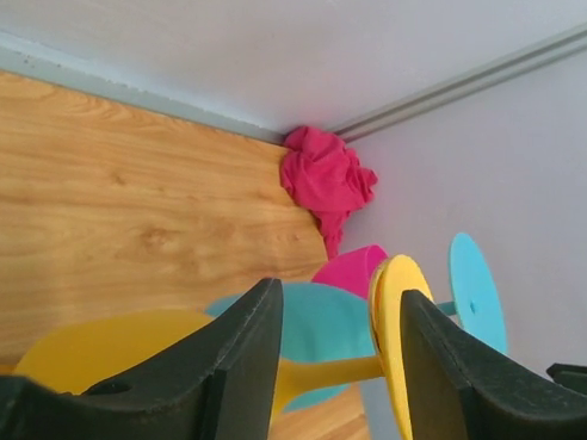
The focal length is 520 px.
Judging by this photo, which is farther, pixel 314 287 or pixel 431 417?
pixel 314 287

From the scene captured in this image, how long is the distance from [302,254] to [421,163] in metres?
0.253

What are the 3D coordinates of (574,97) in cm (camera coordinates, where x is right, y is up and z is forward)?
(41.2, 18.1, 72.0)

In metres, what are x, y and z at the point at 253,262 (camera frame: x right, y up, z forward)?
(-0.051, -0.057, 0.690)

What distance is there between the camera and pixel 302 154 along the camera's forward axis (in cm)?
82.0

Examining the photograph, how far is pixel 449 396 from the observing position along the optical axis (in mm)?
76

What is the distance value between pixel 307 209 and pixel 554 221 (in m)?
0.381

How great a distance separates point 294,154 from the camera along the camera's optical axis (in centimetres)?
82.3

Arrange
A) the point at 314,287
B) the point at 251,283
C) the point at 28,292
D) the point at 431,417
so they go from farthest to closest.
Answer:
1. the point at 251,283
2. the point at 28,292
3. the point at 314,287
4. the point at 431,417

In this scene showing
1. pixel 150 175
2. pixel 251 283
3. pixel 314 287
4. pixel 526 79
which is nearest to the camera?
pixel 314 287

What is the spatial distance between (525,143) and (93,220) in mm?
609

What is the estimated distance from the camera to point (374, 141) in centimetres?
89.6

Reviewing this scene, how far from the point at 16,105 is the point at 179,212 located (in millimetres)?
195

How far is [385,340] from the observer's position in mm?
160

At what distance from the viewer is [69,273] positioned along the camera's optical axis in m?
0.467

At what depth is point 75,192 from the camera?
49.6 centimetres

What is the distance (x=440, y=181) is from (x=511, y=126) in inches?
5.42

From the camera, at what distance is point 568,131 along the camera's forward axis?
72.3cm

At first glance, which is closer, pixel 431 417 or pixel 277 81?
pixel 431 417

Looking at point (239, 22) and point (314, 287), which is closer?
point (314, 287)

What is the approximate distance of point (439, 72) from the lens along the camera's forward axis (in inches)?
30.30

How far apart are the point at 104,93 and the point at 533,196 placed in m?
0.599

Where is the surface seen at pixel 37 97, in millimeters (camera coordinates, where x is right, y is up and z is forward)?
(-232, 112, 492)
